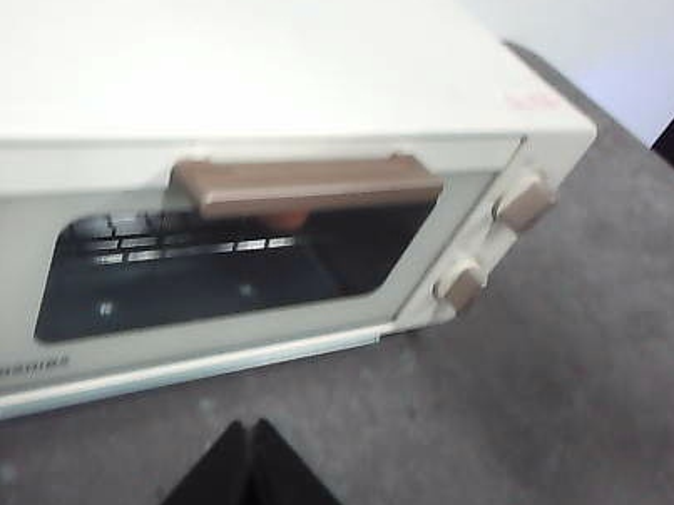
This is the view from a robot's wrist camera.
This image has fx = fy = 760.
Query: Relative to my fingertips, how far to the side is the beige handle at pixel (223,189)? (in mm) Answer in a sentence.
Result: I need to move sideways to line up with the beige handle at pixel (223,189), and the move is 13 mm left.
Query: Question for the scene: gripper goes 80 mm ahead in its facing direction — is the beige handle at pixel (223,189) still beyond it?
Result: yes
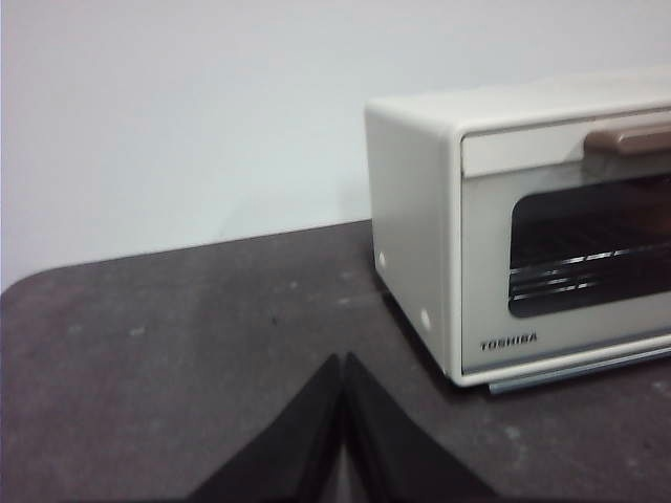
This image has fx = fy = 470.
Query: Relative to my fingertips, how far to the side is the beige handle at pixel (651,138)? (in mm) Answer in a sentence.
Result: I need to move sideways to line up with the beige handle at pixel (651,138), and the move is 164 mm right.
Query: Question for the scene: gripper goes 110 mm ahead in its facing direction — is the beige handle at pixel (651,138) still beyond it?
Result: yes
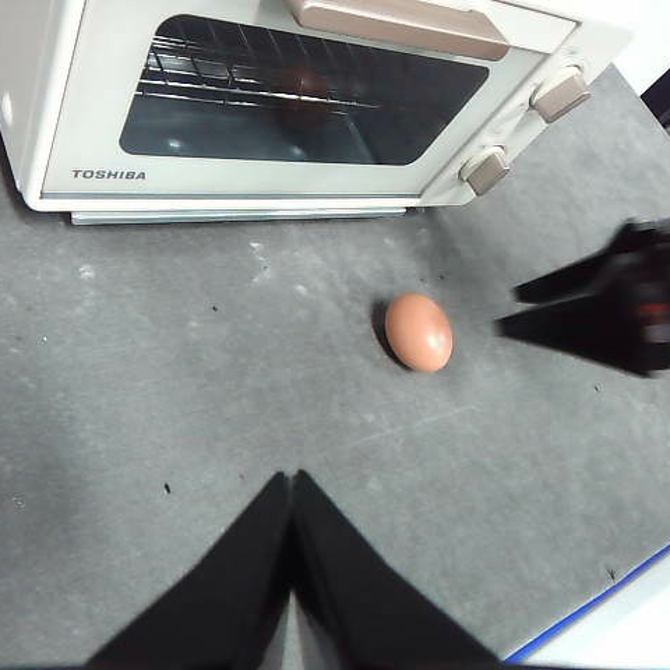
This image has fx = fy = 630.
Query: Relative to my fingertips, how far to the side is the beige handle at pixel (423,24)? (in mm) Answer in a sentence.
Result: I need to move sideways to line up with the beige handle at pixel (423,24), and the move is 60 mm right.
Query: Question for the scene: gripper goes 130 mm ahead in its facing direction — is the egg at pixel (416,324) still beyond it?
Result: yes
